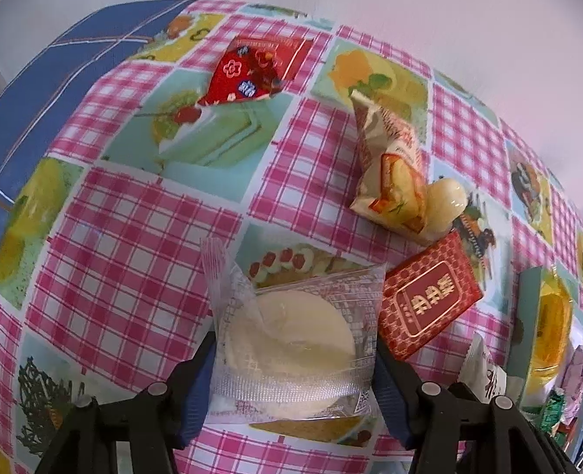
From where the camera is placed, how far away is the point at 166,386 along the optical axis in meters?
0.068

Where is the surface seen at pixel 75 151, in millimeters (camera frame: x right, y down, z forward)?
(-165, -72, 148)

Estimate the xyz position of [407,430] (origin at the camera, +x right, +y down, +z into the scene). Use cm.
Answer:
(3.3, 5.4, 5.6)

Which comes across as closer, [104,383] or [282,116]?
[104,383]

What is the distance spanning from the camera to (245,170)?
0.168 metres

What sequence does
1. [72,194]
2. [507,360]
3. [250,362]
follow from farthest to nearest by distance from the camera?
[507,360]
[72,194]
[250,362]

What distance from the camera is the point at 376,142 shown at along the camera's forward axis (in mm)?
152

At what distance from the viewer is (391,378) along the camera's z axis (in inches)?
2.99

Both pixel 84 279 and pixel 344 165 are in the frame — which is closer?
pixel 84 279

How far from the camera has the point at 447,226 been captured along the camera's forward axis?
0.563ft

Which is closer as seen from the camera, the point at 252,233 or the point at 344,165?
the point at 252,233

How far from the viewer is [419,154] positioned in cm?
16.2

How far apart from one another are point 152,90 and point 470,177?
0.295 metres

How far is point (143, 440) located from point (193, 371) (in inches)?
1.31

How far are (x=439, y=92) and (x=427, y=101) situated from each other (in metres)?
0.035

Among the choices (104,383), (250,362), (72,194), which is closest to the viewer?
(250,362)

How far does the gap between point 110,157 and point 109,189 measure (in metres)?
0.028

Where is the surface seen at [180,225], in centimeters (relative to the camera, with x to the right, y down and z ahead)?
(-6.5, -0.8, 14.7)

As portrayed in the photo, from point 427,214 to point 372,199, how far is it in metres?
0.057

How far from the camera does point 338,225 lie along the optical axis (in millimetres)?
167

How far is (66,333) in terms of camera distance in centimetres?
11.0

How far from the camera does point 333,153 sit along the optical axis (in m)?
0.186

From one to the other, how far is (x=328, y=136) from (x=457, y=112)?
0.589 ft
